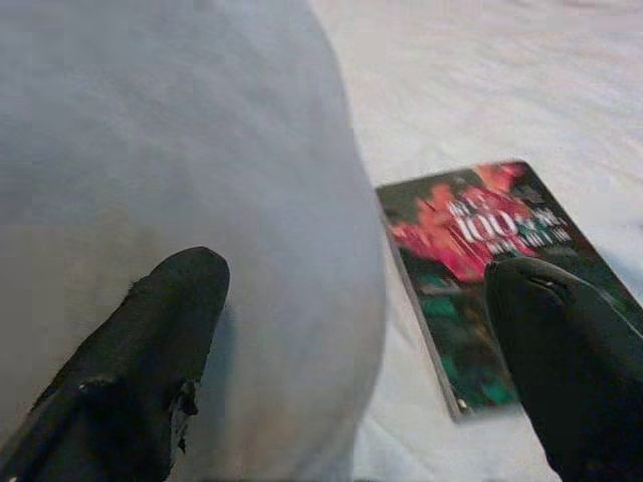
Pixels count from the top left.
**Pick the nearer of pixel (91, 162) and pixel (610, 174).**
Pixel (91, 162).

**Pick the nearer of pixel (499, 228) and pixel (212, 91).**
Pixel (212, 91).

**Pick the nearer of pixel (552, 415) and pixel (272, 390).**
Pixel (552, 415).

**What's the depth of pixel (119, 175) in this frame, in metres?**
Around 0.105 m.

